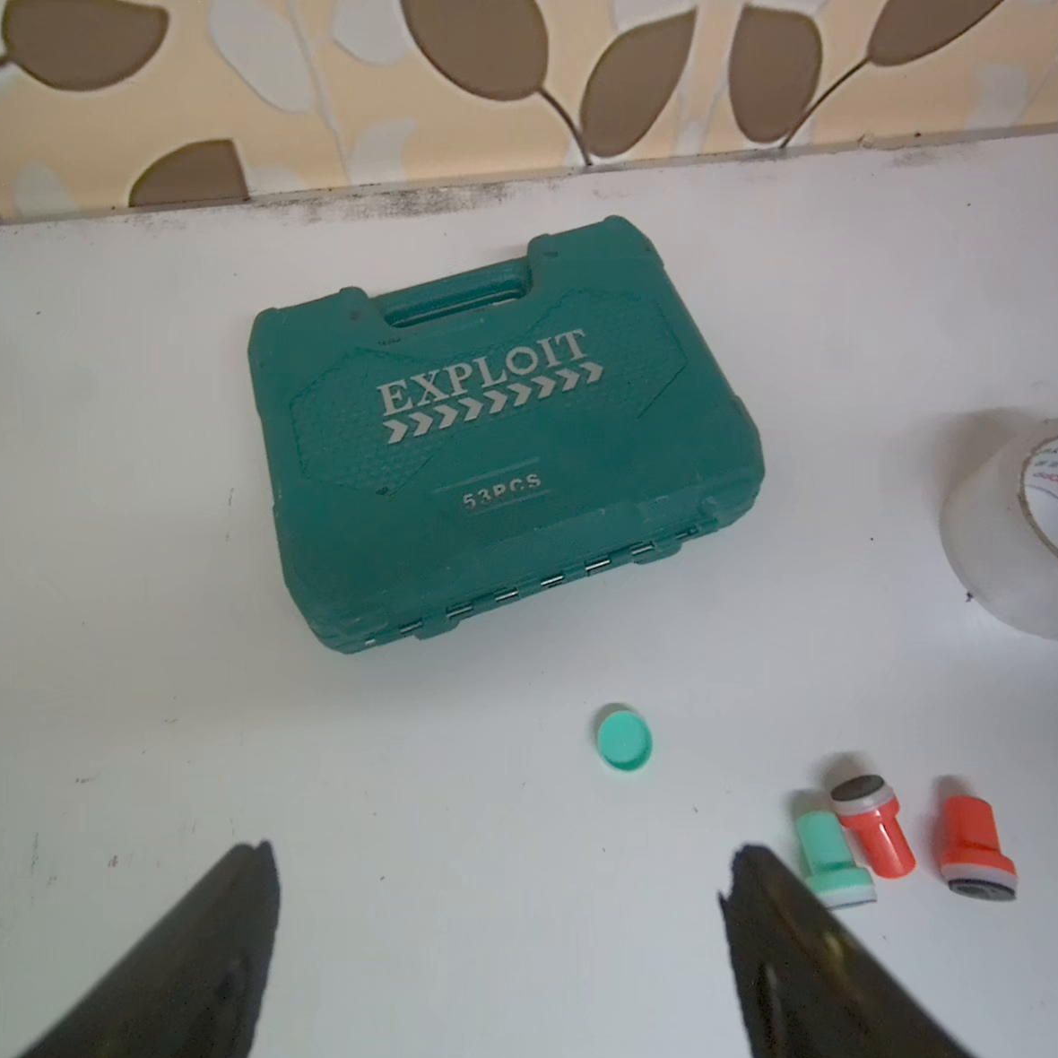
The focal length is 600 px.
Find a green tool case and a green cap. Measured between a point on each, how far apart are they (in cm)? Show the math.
Green tool case: pixel (502, 448), depth: about 30.2 cm
Green cap: pixel (627, 739), depth: about 29.4 cm
Gap in the image plane: about 14.7 cm
Depth gap = 30.2 - 29.4 = 0.8 cm
Straight-line distance = sqrt(gap in the image plane^2 + depth gap^2) = sqrt(14.7^2 + 0.8^2) = 14.7 cm
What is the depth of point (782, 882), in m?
0.083
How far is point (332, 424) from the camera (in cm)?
31.2
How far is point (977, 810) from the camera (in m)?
0.265
